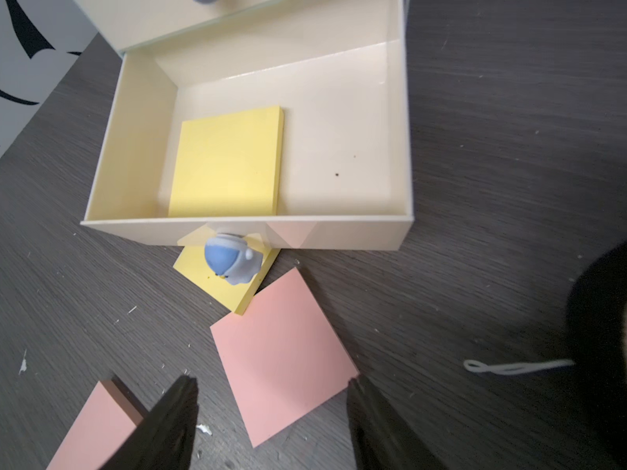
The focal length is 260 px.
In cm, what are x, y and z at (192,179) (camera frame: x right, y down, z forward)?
(-8.5, -3.6, 17.4)

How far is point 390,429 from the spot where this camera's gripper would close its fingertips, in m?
0.04

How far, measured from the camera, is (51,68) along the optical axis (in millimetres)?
417

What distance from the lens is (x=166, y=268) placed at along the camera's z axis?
22.2 centimetres

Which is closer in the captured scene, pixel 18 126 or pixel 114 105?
pixel 114 105

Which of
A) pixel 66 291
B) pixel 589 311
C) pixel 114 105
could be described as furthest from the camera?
pixel 66 291

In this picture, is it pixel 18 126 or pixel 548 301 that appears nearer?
pixel 548 301

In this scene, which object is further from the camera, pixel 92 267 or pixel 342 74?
pixel 92 267

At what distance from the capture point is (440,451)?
0.15 metres

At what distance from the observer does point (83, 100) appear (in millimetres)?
358

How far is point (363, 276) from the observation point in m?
0.19

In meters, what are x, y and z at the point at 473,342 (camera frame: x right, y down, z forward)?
(0.090, 0.057, 0.164)

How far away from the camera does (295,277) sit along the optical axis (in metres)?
0.19

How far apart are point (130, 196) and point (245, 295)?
0.10m

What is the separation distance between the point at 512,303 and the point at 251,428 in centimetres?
16.9

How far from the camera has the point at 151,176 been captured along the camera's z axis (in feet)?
0.60

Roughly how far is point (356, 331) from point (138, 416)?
0.17 meters

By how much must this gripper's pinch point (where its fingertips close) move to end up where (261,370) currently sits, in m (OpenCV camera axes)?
(-0.022, 0.032, 0.075)

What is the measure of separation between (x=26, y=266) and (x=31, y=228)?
0.166 feet

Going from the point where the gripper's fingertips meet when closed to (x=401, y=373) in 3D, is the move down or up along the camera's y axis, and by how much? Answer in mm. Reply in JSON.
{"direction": "down", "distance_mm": 25}

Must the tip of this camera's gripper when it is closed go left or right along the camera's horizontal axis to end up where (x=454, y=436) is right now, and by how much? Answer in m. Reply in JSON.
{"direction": "right", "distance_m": 0.086}

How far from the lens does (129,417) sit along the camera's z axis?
0.566 ft

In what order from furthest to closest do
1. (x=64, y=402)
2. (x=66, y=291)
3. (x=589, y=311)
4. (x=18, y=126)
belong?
(x=18, y=126) → (x=66, y=291) → (x=64, y=402) → (x=589, y=311)

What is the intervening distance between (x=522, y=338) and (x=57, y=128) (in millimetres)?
572

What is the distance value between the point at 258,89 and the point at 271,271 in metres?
0.13

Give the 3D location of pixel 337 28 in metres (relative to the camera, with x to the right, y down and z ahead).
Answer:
(0.014, -0.121, 0.171)

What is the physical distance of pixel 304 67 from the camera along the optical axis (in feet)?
0.62
